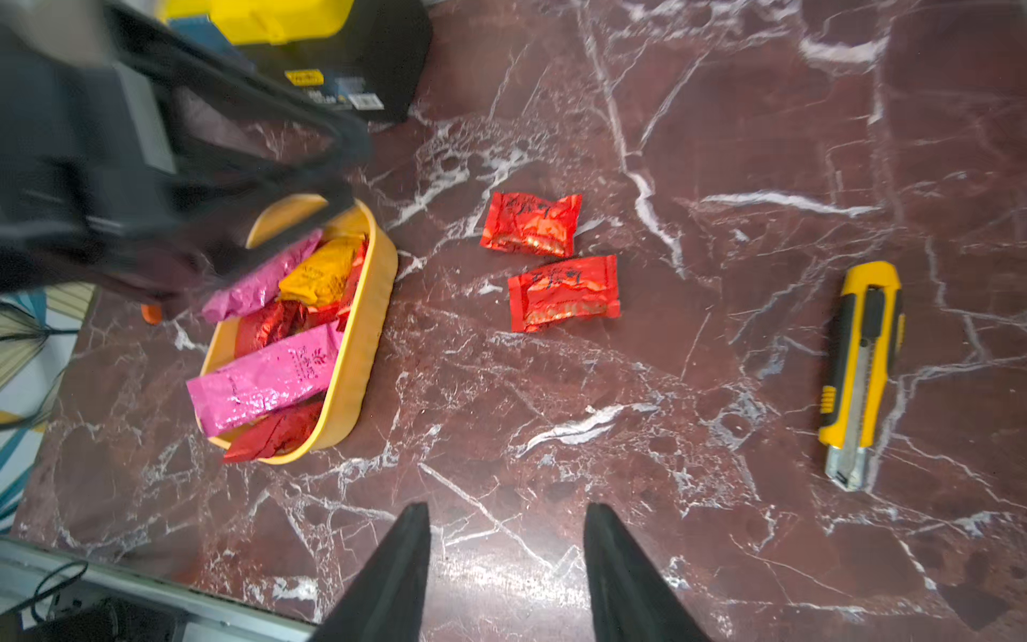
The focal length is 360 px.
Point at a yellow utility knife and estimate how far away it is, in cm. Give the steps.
Pixel: (861, 372)
Edges: (829, 477), (885, 261)
Apparent size = sqrt((885 - 829)^2 + (477 - 261)^2) = 223 px
Real size ≈ 15.5 cm
Depth = focal length * real size / apparent size = 360 * 15.5 / 223 = 25.0 cm
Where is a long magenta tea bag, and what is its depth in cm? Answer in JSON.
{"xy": [266, 377], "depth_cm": 33.3}
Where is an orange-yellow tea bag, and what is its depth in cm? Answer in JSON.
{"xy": [322, 272], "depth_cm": 36.7}
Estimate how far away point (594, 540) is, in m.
0.089
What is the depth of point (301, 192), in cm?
13.7
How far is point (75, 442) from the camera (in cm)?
48.8
